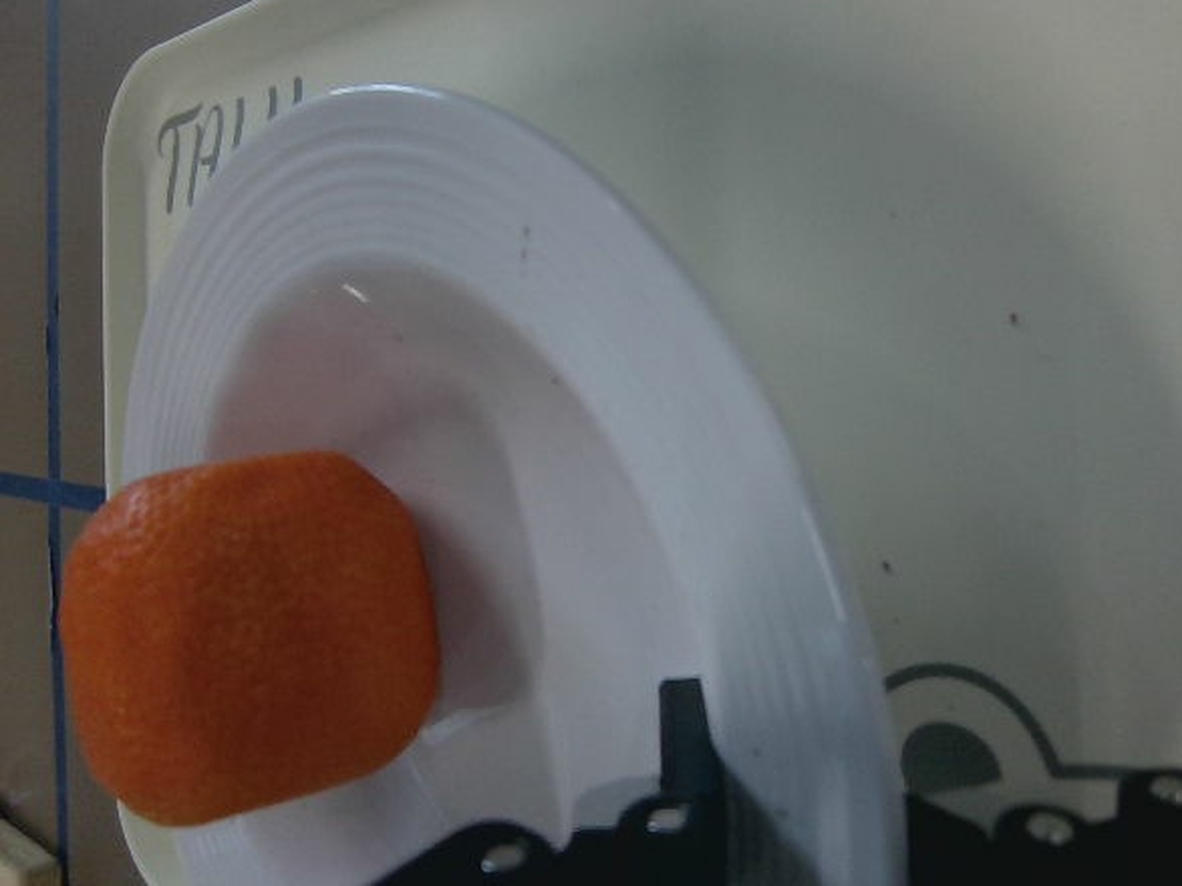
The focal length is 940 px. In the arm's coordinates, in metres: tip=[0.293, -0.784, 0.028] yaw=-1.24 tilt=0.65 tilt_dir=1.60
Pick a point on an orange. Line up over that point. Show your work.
Orange: pixel (248, 609)
Where the gripper would land: (774, 713)
Error right in the picture ≈ -0.069 m
Error up in the picture ≈ 0.023 m
Picture right, in the arm's axes = (cos(yaw), sin(yaw)) = (cos(-1.24), sin(-1.24)) = (0.325, -0.946)
Picture up, in the arm's axes = (-sin(yaw), cos(yaw)) = (0.946, 0.325)
Move = error right * picture right + error up * picture up = -0.069 * (0.325, -0.946) + 0.023 * (0.946, 0.325) = (-0.001, 0.073) m
Goal = tip + move = (0.293, -0.784) + (-0.001, 0.073) = (0.292, -0.711) m
Length of the move = sqrt((-0.001)^2 + 0.073^2) = 0.073 m
Lined up before the move (within 0.02 m)? 0.073 >= 0.02, so no
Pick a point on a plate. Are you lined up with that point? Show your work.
Plate: pixel (405, 286)
Where the gripper would land: (774, 713)
Error right in the picture ≈ -0.040 m
Error up in the picture ≈ 0.078 m
Picture right, in the arm's axes = (cos(yaw), sin(yaw)) = (cos(-1.24), sin(-1.24)) = (0.325, -0.946)
Picture up, in the arm's axes = (-sin(yaw), cos(yaw)) = (0.946, 0.325)
Move = error right * picture right + error up * picture up = -0.040 * (0.325, -0.946) + 0.078 * (0.946, 0.325) = (0.061, 0.063) m
Goal = tip + move = (0.293, -0.784) + (0.061, 0.063) = (0.354, -0.721) m
Length of the move = sqrt(0.061^2 + 0.063^2) = 0.088 m
Lined up (within 0.02 m)? 0.088 >= 0.02, so no
